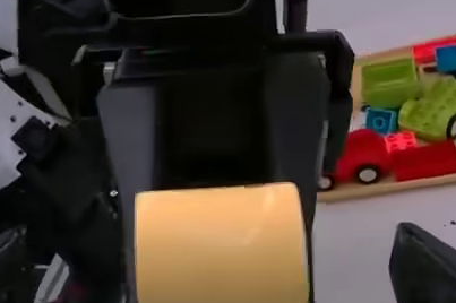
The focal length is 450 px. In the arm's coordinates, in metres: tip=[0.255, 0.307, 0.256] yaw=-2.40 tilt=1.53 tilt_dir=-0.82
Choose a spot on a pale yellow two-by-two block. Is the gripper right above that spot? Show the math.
Pale yellow two-by-two block: pixel (222, 269)
Spot straight below the gripper: (212, 251)
Gap right in the image ≈ 0.005 m
Gap up in the image ≈ -0.011 m
Image right, in the arm's axes = (cos(yaw), sin(yaw)) = (cos(-2.40), sin(-2.40)) = (-0.737, -0.675)
Image up, in the arm's axes = (-sin(yaw), cos(yaw)) = (0.675, -0.737)
Move = gap right · image right + gap up · image up = 0.005 · (-0.737, -0.675) + (-0.011) · (0.675, -0.737) = (-0.011, 0.005) m
Goal = tip + move = (0.255, 0.307) + (-0.011, 0.005) = (0.244, 0.312) m
Length of the move = √((-0.011)² + 0.005²) = 0.012 m
Lined up (within 0.02 m)? 0.012 < 0.02, so yes
